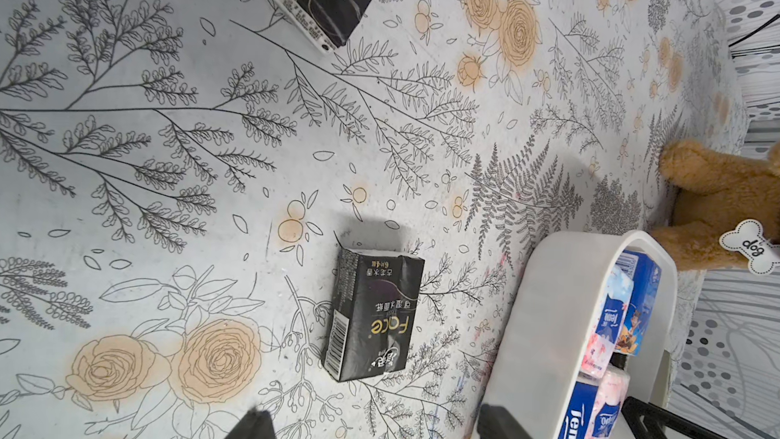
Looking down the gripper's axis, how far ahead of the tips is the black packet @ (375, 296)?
Approximately 3.3 inches.

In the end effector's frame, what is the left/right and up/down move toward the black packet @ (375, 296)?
0.1 inches right and 1.0 inches down.

